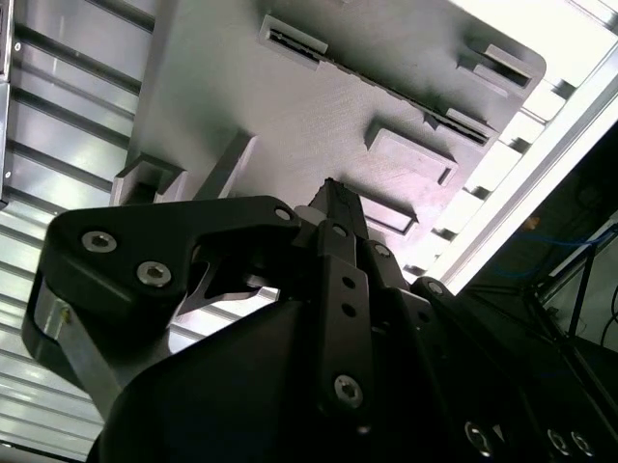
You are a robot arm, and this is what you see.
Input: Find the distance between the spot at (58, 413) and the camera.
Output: Roughly 43.1 centimeters from the viewpoint.
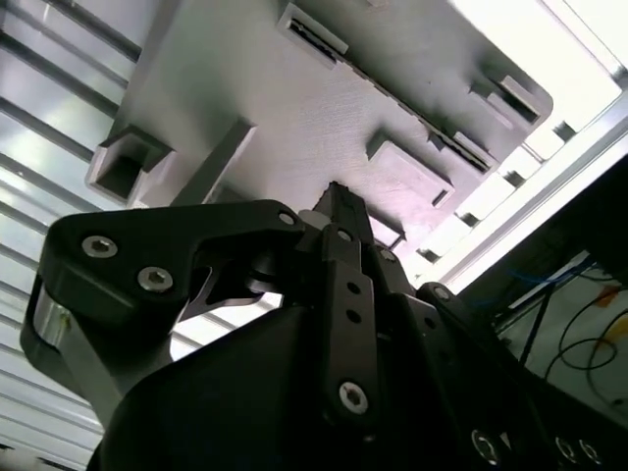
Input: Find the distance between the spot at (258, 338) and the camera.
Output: Roughly 7.8 centimeters from the viewpoint.
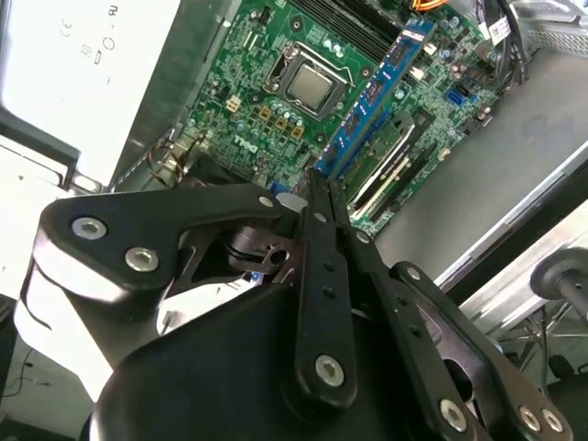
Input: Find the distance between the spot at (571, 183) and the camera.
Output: Roughly 21.6 centimeters from the viewpoint.
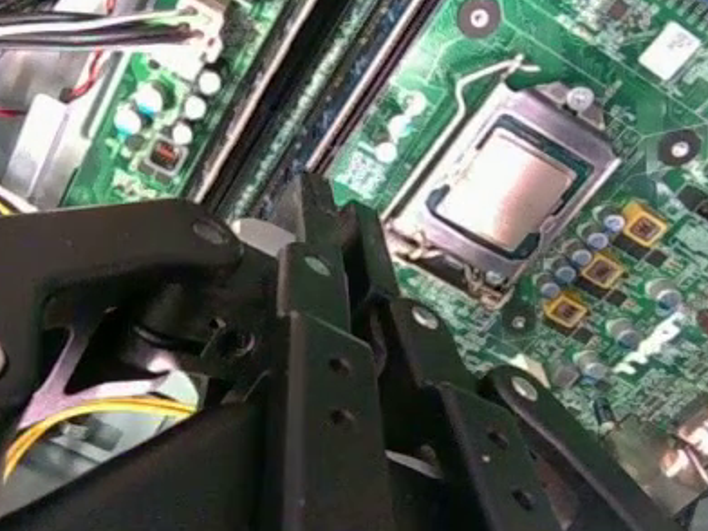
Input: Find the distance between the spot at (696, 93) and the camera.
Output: Roughly 21.8 centimeters from the viewpoint.
